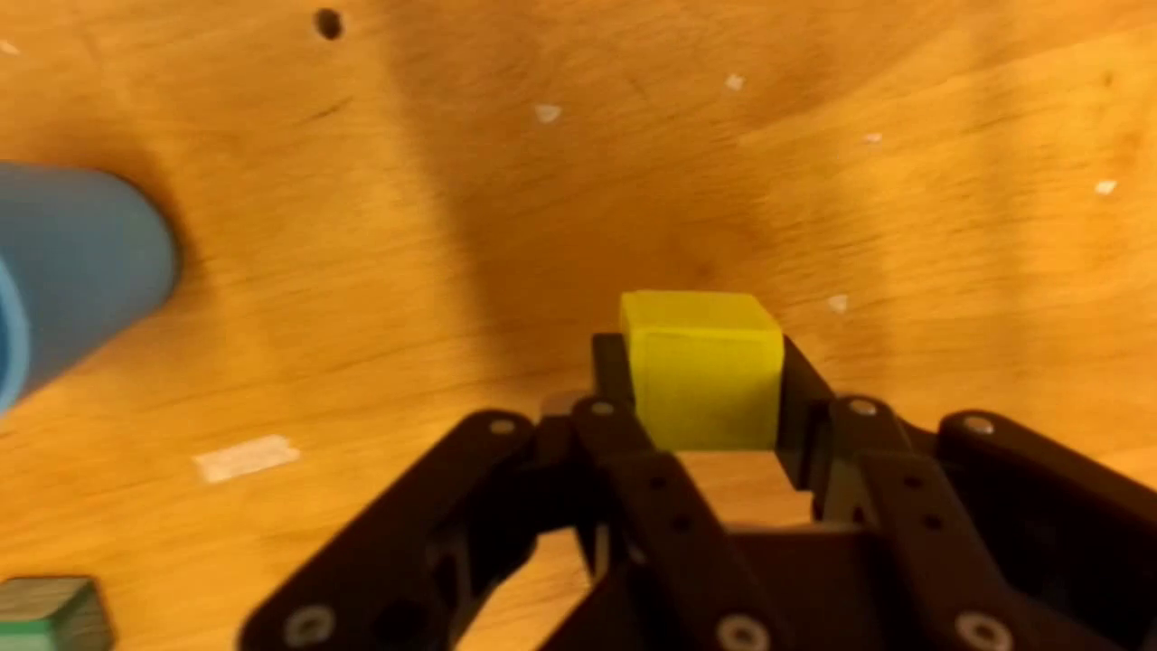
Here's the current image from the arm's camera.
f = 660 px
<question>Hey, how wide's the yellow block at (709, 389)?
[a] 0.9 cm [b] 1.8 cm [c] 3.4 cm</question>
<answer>c</answer>
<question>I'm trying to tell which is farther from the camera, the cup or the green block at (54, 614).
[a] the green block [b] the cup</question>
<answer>a</answer>
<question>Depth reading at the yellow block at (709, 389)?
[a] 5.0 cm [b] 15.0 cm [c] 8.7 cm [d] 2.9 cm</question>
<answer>b</answer>
